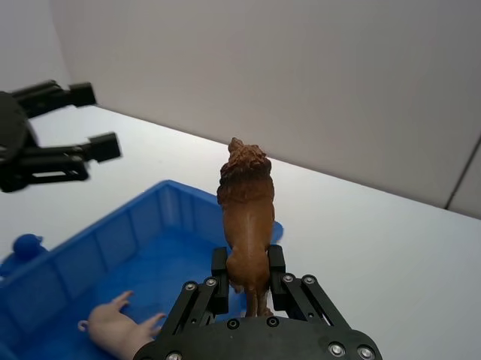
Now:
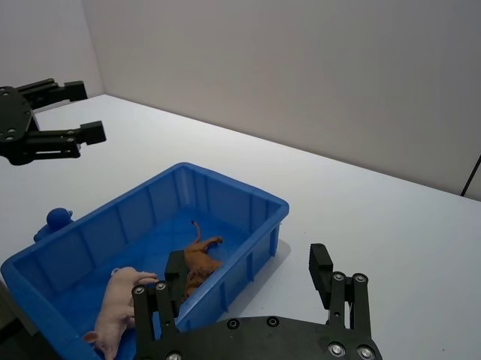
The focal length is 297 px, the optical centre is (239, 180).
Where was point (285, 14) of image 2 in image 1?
[269, 26]
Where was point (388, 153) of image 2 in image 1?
[374, 166]
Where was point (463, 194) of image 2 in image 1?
[448, 207]
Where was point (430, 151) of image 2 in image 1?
[415, 164]
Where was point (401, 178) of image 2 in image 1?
[387, 190]
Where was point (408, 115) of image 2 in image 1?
[393, 128]
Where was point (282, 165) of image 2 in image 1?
hidden
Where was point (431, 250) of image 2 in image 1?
[423, 267]
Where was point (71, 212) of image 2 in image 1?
[40, 238]
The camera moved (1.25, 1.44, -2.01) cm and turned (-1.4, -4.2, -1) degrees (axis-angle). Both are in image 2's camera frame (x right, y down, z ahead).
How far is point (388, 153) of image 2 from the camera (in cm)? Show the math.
Match in image 1: (374, 166)
Lens distortion: small
Without the rotation = (374, 166) rotated by (1.4, 4.2, 1) degrees = (402, 161)
Parallax in x = 402 − 388 = 14 px
Pixels from centre = 402 − 239 = 163 px
Depth = (focal length × move right − pixels from centre × move ahead) ÷ parallax = (297 × 1.25 − 163 × (-2.01)) ÷ 14 = (371.25 − (-327.63)) ÷ 14 = 698.88 ÷ 14 = 49.9 cm
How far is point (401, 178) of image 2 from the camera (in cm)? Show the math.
Match in image 1: (387, 190)
Lens distortion: small
Without the rotation = (387, 190) rotated by (1.4, 4.2, 1) degrees = (415, 186)
Parallax in x = 415 − 401 = 14 px
Pixels from centre = 415 − 239 = 176 px
Depth = (focal length × move right − pixels from centre × move ahead) ÷ parallax = (297 × 1.25 − 176 × (-2.01)) ÷ 14 = (371.25 − (-353.76)) ÷ 14 = 725.01 ÷ 14 = 51.8 cm
